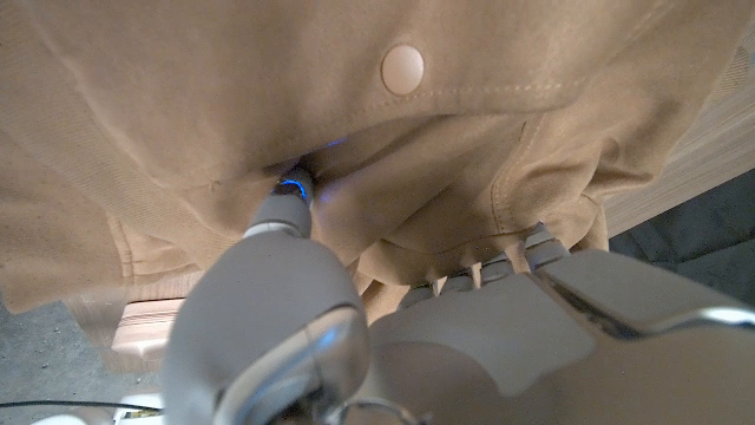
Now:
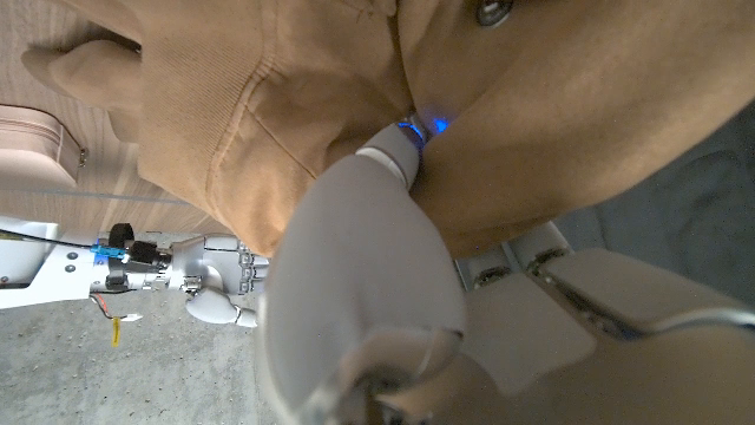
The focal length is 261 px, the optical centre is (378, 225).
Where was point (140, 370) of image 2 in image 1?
out of view
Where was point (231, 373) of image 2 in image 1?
out of view
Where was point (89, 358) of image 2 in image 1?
out of view
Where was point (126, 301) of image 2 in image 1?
out of view
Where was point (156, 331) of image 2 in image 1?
out of view
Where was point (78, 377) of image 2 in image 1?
out of view
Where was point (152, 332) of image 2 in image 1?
out of view
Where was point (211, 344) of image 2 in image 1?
out of view
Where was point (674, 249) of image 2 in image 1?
out of view
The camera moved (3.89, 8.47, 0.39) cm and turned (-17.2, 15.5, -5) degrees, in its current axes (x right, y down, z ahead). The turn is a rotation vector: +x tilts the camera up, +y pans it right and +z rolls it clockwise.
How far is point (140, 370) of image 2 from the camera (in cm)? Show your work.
Match in image 1: out of view, so can't triangulate
Depth by eye: about 64.3 cm
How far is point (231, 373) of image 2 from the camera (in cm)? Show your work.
Match in image 1: out of view, so can't triangulate
Depth by eye: about 78.4 cm
